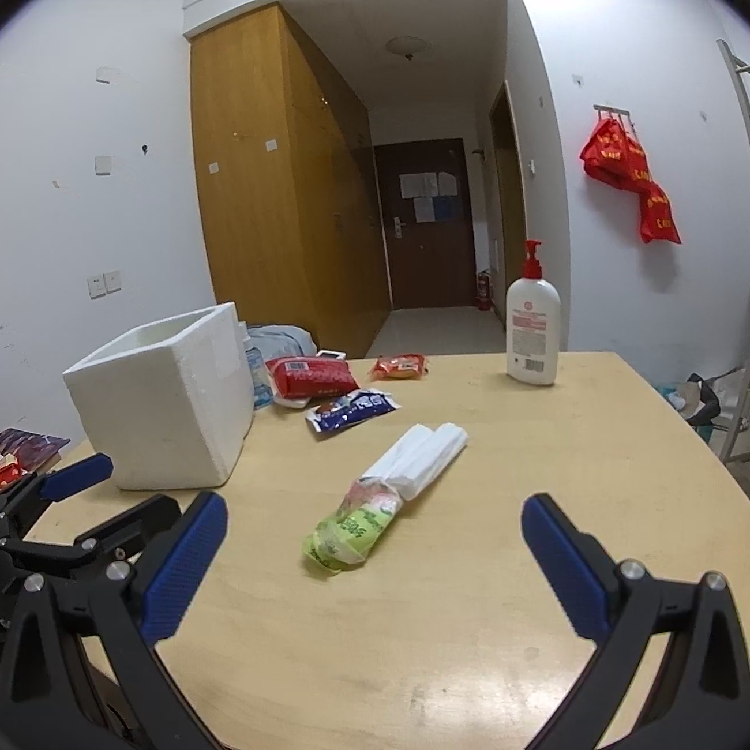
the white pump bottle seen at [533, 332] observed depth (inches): 17
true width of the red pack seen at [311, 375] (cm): 6
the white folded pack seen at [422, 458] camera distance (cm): 30
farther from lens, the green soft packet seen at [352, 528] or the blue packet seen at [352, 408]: blue packet
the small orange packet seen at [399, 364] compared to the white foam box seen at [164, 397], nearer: white foam box
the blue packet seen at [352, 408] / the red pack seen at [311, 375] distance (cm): 8
